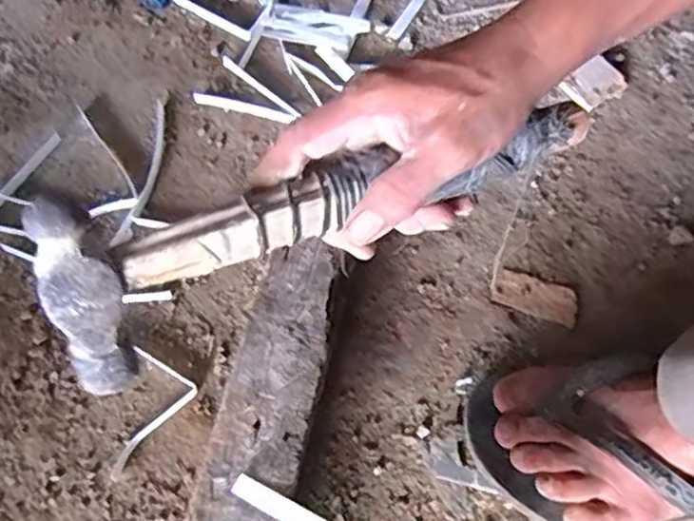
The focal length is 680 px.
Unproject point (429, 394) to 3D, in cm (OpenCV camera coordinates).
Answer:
(6.1, 9.9, 50.7)

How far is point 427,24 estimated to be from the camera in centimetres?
67.8

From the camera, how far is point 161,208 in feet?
1.896

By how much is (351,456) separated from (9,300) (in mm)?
297

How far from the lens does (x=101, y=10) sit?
68.0cm

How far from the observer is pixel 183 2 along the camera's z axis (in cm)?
69.0

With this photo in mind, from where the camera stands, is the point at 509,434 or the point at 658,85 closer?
the point at 509,434

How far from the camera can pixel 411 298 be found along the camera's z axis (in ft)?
1.779

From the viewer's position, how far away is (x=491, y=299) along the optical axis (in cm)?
53.6

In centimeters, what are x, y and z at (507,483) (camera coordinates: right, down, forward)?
(10.7, 14.9, 45.6)

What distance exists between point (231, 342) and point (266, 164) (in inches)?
9.29

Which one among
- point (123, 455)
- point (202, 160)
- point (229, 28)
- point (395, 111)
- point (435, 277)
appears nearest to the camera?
point (395, 111)

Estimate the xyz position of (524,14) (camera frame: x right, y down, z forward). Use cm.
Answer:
(8.8, -12.2, 33.9)

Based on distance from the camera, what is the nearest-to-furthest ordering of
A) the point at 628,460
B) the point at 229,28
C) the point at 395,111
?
the point at 395,111, the point at 628,460, the point at 229,28

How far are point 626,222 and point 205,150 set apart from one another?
368 mm

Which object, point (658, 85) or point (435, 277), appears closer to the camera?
point (435, 277)

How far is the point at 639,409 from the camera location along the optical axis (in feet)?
1.424

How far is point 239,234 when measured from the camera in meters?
0.317

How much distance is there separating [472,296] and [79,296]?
0.328m

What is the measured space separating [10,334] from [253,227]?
0.307 m

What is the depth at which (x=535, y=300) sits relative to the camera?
0.534 m

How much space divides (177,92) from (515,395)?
0.405 m
